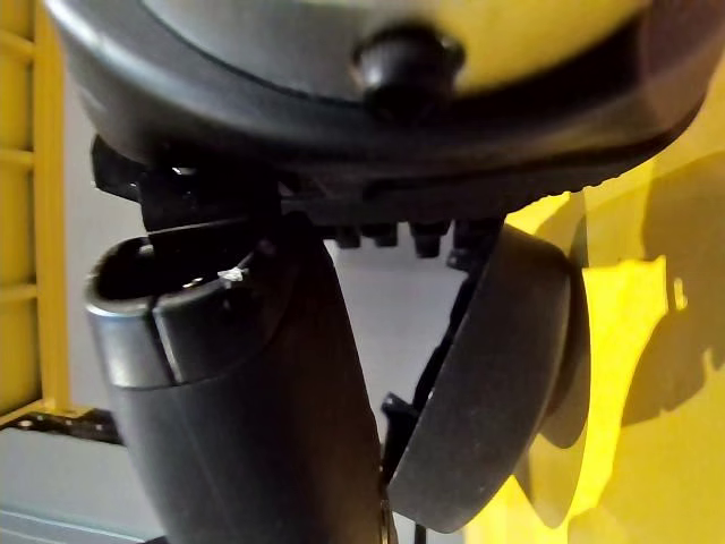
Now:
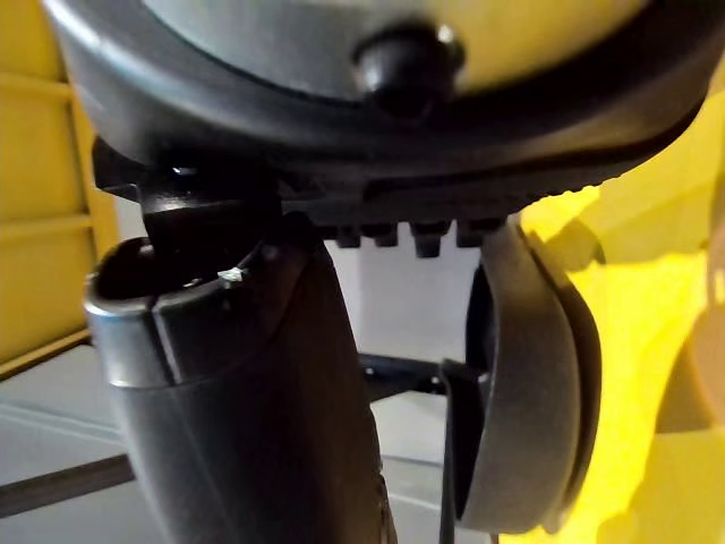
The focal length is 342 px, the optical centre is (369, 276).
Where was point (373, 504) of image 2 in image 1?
on the gripper
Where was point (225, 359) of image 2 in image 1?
on the gripper
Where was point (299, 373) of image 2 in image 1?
on the gripper
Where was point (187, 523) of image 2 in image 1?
on the gripper
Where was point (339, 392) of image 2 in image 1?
on the gripper
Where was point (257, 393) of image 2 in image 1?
on the gripper
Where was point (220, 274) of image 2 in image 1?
on the gripper
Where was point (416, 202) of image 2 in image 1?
on the gripper
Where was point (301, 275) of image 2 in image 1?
on the gripper
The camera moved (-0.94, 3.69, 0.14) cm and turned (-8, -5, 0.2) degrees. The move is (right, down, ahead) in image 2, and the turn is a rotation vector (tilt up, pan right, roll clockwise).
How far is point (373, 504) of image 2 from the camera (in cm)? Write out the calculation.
In image 1: it moves with the camera, so can't triangulate
Depth ≈ 8.1 cm
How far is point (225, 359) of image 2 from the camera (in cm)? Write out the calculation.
In image 1: it moves with the camera, so can't triangulate
Depth ≈ 5.2 cm
